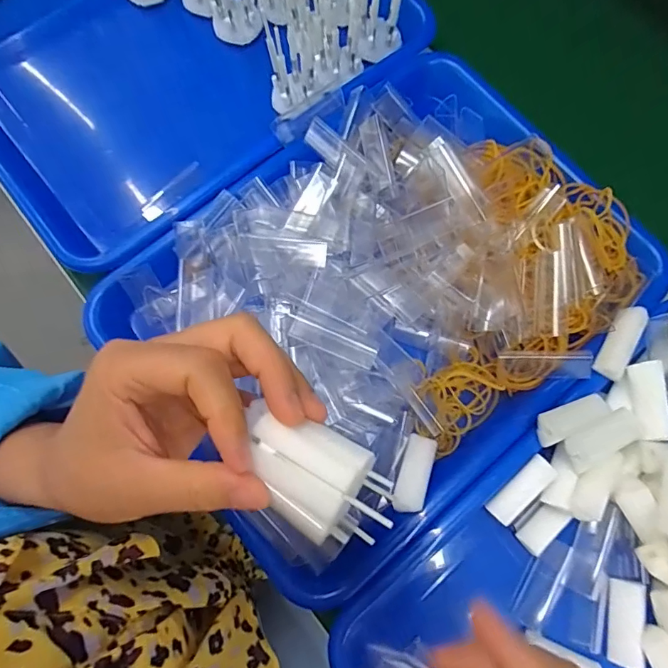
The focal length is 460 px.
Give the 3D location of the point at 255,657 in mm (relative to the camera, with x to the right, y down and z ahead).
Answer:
(-42, 174, 244)

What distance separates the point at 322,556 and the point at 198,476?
12.6 cm

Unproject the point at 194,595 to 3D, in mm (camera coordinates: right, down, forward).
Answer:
(-76, 142, 249)

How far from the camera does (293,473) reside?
0.179 metres

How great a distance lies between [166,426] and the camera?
0.702 feet

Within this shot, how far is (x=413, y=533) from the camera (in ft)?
0.870

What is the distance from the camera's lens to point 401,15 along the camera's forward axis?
14.12 inches

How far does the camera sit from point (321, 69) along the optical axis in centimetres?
35.9

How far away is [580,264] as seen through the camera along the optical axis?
31.0 cm

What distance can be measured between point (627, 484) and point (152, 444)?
9.92 inches

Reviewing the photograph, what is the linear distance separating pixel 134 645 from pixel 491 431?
224 millimetres

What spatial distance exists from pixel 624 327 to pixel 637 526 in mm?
116

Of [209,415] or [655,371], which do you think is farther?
[655,371]

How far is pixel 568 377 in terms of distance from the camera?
28.5 cm

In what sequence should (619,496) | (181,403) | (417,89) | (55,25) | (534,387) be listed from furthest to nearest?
(55,25) > (417,89) > (534,387) > (619,496) > (181,403)

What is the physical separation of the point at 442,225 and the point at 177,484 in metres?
0.220

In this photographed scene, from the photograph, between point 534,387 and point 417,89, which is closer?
point 534,387

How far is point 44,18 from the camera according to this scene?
390 millimetres

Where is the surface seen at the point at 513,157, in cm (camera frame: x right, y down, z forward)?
(12.4, -12.1, 31.7)

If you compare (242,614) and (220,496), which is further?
(242,614)

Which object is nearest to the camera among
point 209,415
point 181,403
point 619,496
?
point 209,415

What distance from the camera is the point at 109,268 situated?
309 millimetres

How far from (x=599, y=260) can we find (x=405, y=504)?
0.209 m
